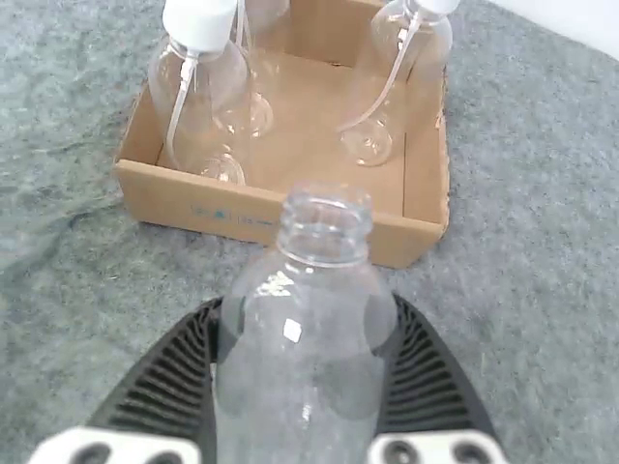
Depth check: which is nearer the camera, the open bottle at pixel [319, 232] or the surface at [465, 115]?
It's the open bottle at pixel [319, 232].
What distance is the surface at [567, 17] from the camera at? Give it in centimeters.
It's about 36.9 centimeters away.
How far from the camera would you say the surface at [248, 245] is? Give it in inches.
9.4 inches, roughly.
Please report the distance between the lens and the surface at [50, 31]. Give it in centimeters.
The depth is 28.0 centimeters.
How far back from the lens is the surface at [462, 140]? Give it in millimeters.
Somewhere near 303 millimeters.
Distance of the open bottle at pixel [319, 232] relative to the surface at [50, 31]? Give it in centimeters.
~27.7 centimeters
